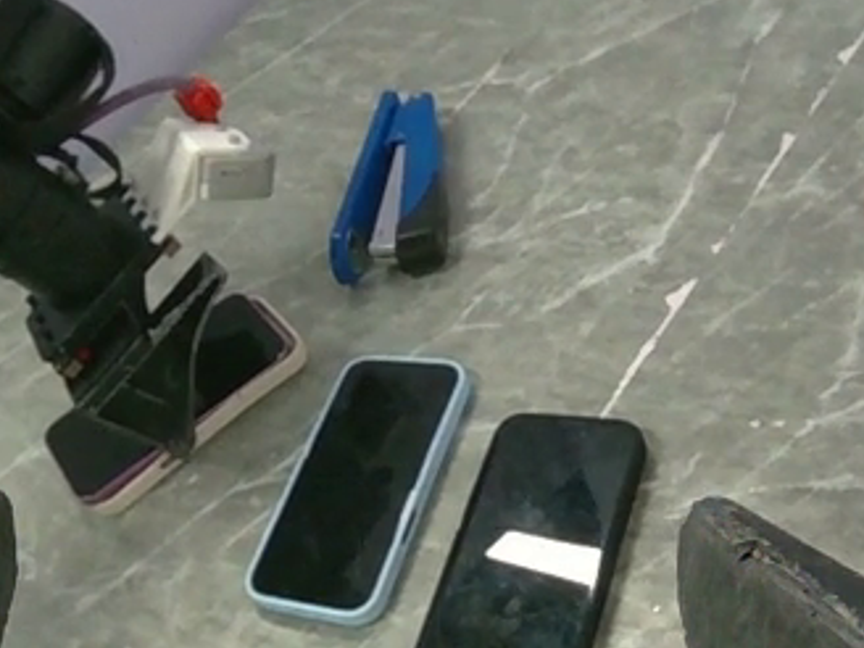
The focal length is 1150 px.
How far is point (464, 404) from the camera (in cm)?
59.5
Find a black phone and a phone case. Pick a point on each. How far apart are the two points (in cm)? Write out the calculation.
Black phone: pixel (512, 622), depth ≈ 49.6 cm
Phone case: pixel (372, 609), depth ≈ 52.8 cm
Difference across the image ≈ 6.1 cm
Depth difference = 52.8 − 49.6 = 3.2 cm
Distance = √(difference across the image² + depth difference²) = √(6.1² + 3.2²) = 6.9 cm
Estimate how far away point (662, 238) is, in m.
0.619
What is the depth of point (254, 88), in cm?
87.4
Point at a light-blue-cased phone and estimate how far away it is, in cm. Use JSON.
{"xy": [388, 425], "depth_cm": 59.2}
